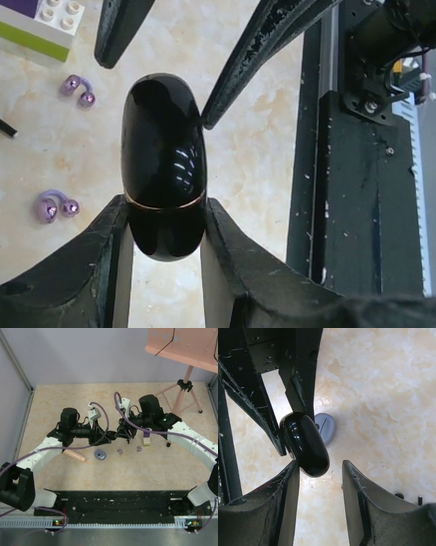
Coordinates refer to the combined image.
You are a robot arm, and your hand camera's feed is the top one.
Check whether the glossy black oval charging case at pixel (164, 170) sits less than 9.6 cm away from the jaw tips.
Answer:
yep
